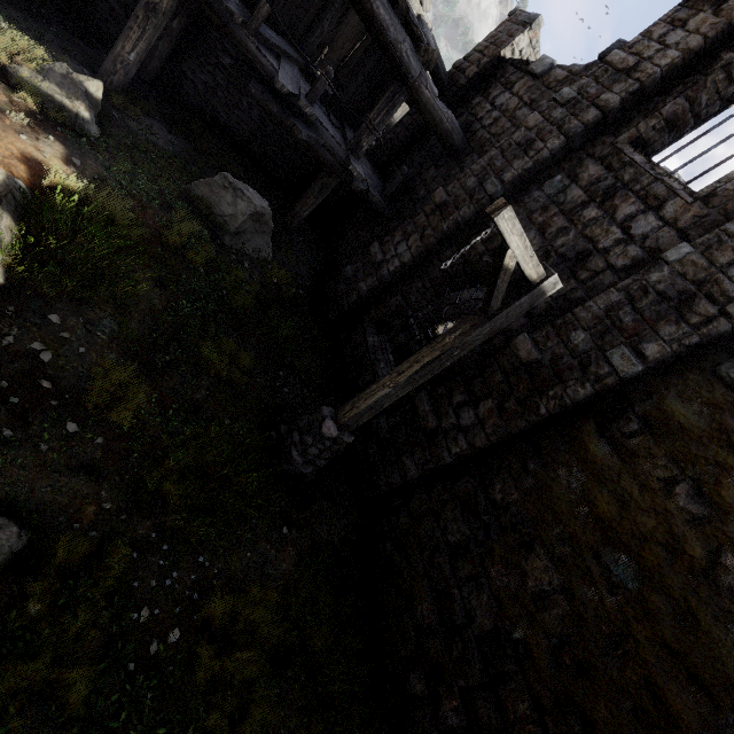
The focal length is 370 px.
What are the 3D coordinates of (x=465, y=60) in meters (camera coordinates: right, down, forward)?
(2.83, -8.85, 10.59)

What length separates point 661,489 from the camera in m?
4.50

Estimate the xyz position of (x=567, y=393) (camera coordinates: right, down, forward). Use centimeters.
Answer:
(289, 39, 530)

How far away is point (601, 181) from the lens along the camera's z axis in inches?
260

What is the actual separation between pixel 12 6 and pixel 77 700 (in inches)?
408

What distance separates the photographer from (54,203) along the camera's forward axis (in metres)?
4.44

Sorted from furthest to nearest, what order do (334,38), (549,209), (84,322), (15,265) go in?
(334,38) → (549,209) → (84,322) → (15,265)

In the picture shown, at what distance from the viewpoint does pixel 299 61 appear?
8.62 m

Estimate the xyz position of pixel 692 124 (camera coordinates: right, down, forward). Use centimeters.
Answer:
(571, -426, 645)

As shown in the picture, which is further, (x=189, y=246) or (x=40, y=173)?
(x=189, y=246)

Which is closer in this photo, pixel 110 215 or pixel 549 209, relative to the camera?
pixel 110 215

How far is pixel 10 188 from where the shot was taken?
3.86 m

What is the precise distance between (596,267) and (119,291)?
7.13m

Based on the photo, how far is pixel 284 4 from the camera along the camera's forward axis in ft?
27.6

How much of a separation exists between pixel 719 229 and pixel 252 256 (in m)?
7.82

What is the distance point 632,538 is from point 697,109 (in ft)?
23.6

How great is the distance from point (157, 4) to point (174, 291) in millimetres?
5096

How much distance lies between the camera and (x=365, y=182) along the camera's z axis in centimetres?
930

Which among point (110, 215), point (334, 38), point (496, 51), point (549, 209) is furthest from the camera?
point (334, 38)

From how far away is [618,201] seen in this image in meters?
6.27

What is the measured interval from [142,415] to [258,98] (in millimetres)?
6901

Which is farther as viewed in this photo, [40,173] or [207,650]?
[40,173]

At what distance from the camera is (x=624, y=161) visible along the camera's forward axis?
6.50 metres
